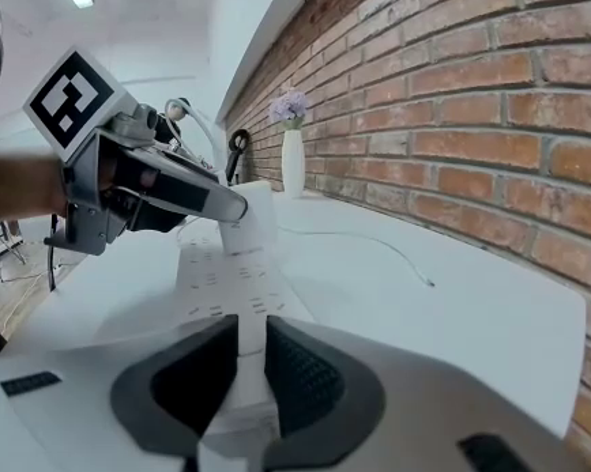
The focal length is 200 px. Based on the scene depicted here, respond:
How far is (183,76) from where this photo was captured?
2032 mm

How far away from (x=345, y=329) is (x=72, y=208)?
0.248 metres

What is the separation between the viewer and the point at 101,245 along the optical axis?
0.128m

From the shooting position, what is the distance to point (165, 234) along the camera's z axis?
345 mm

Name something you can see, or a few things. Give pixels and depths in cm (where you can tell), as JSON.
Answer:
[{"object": "strip", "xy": [251, 335]}, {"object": "charger", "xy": [252, 225], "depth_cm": 19.0}]

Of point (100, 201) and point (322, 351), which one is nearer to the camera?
point (322, 351)

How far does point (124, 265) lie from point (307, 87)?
79.1 cm

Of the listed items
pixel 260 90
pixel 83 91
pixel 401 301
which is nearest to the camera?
pixel 83 91

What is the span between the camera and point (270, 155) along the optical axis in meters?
1.104

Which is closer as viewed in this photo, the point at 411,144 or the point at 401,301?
the point at 401,301

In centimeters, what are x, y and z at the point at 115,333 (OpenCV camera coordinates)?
(-14.7, 8.9, 12.5)

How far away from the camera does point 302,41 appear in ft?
1.954

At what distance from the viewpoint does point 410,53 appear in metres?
0.310

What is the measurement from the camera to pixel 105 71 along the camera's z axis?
0.070 meters

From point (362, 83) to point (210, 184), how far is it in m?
0.518

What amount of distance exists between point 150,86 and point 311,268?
3235 millimetres

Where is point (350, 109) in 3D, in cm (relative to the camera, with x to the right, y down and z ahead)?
(16.3, -33.9, 50.7)

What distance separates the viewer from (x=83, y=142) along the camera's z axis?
79mm
